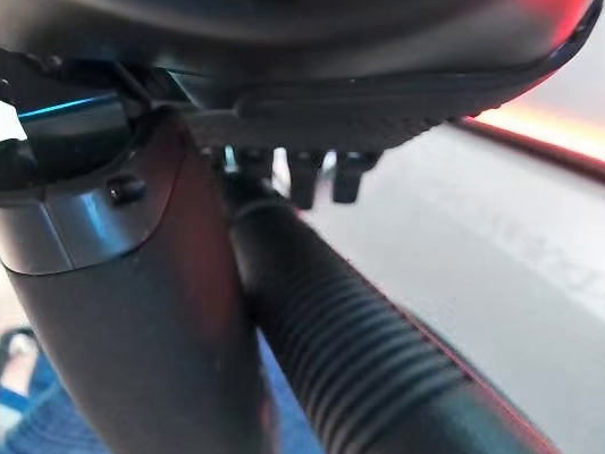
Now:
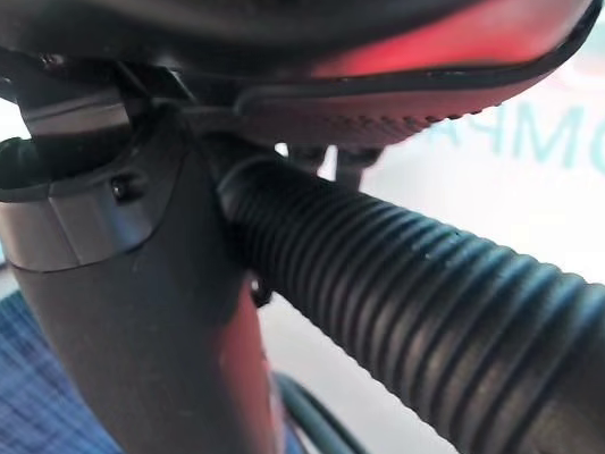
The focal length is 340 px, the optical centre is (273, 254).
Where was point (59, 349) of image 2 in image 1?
on the gripper
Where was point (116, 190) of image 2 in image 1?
on the gripper
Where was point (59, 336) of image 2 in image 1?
on the gripper
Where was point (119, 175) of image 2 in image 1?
on the gripper
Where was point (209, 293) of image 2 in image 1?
on the gripper
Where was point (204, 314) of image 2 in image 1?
on the gripper
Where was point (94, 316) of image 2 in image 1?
on the gripper
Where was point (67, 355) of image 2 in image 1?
on the gripper
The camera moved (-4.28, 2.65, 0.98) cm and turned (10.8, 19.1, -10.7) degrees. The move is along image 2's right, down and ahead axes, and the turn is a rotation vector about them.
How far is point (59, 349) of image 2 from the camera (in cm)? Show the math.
In image 1: it moves with the camera, so can't triangulate
Estimated depth ≈ 6.6 cm
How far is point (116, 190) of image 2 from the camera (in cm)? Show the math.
In image 1: it moves with the camera, so can't triangulate
Estimated depth ≈ 5.5 cm
